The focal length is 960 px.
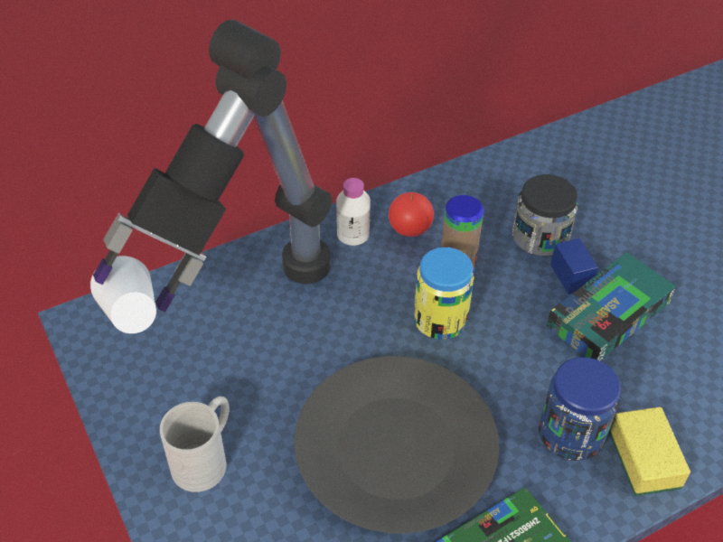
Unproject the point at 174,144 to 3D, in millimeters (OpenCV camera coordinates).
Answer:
(-521, -354, 2671)

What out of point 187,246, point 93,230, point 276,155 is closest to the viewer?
point 187,246

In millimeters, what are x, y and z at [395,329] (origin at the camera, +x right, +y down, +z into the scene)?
(48, 82, 1348)

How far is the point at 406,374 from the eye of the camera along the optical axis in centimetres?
127.8

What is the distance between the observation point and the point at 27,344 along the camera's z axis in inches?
86.78

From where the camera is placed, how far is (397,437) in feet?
4.022

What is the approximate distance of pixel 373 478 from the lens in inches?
46.73

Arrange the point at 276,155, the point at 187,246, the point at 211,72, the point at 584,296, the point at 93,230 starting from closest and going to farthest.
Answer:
the point at 187,246, the point at 276,155, the point at 584,296, the point at 93,230, the point at 211,72

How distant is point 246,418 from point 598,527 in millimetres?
461

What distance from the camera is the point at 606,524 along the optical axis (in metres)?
1.153

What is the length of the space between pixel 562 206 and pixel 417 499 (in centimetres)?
48.1

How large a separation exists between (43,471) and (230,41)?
1.271 m

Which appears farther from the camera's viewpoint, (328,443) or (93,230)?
(93,230)

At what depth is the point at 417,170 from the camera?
261.0 cm

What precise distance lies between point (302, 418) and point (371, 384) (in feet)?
0.359

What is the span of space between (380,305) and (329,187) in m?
1.222

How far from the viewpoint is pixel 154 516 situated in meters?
1.155

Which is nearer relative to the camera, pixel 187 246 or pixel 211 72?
pixel 187 246

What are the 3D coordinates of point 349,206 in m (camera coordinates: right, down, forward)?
(-0.018, -0.094, 1.399)

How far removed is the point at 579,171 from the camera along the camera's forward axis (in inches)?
61.79

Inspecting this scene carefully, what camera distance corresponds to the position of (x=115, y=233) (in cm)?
105.7

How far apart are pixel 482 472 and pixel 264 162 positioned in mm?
1603
